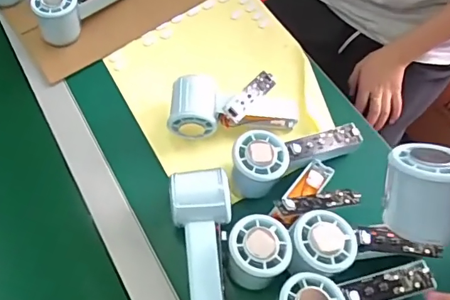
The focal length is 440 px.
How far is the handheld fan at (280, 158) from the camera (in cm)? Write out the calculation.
Edges: (231, 184), (353, 123)
Actual span ≈ 15.1 cm
Span in the image = √((353 − 231)² + (184 − 123)²) = 136 px
Distance = focal length × actual span / span in the image = 440 × 15.1 / 136 = 48.9 cm
